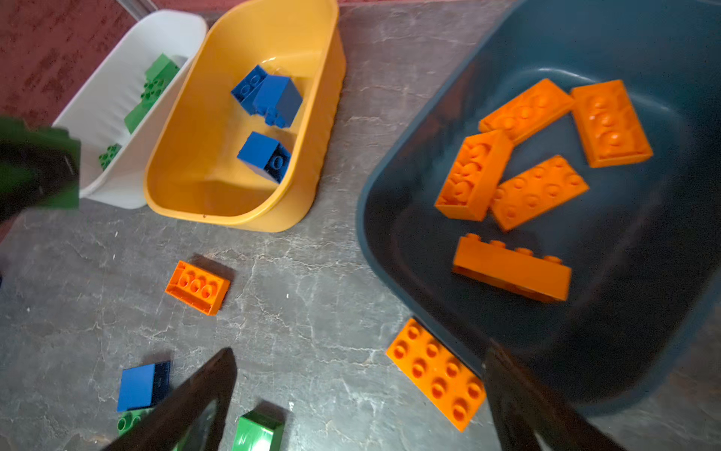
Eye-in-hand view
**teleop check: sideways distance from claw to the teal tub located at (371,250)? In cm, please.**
It comes to 1.1 centimeters to the right.

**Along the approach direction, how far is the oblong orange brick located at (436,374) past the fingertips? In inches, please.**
About 1.9 inches along the axis.

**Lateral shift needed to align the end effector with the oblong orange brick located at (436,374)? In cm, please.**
It's 5.7 centimeters to the right.

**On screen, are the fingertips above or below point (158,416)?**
In the photo, the fingertips are above point (158,416).

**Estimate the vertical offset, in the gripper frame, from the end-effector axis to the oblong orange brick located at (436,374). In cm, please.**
Shift 8.1 centimeters down.

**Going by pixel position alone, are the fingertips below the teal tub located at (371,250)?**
Yes.

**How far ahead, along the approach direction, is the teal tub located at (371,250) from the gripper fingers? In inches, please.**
2.8 inches along the approach axis.

